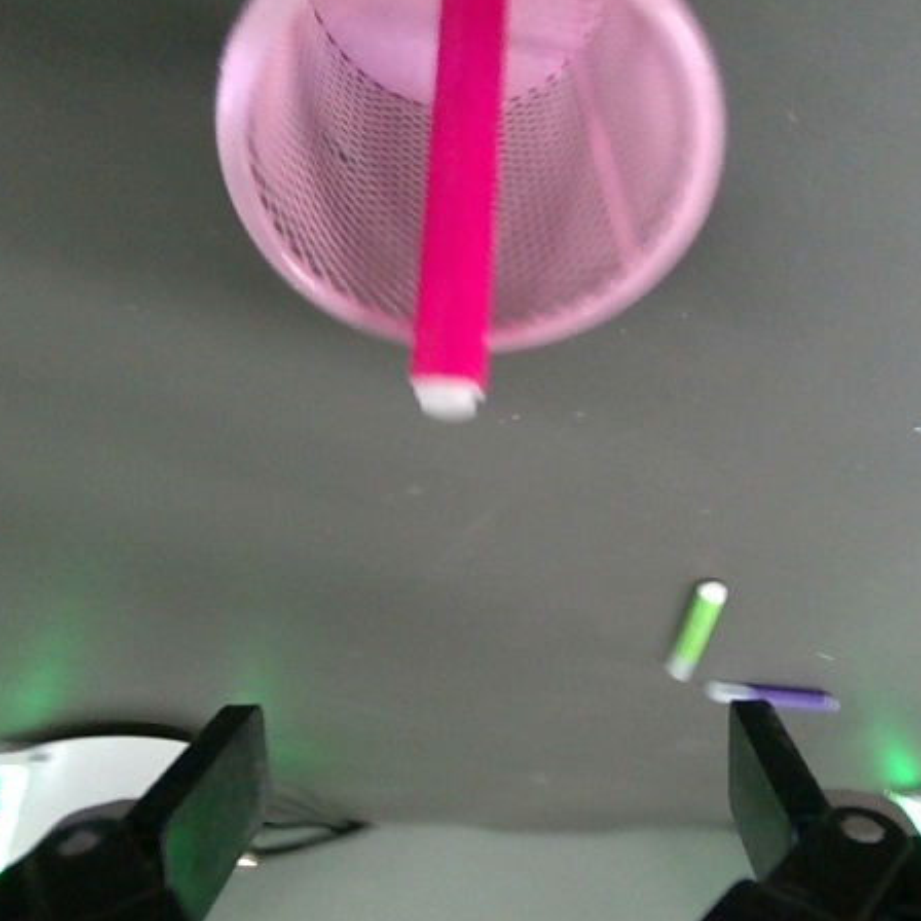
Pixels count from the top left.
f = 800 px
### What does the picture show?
A bright pink marker-like stick lies across a pink mesh cup on a grey surface, with a green and a purple marker-like item nearby and black gripper fingers at the bottom.

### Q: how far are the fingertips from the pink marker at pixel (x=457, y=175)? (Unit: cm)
11.8 cm

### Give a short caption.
Gripper view of mesh cup and markers

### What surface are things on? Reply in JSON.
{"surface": "dark grey, flat surface"}

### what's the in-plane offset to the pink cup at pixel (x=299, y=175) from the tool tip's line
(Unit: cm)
left by 4.3 cm and up by 12.0 cm

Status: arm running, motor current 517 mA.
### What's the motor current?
The motor current is 517 mA.

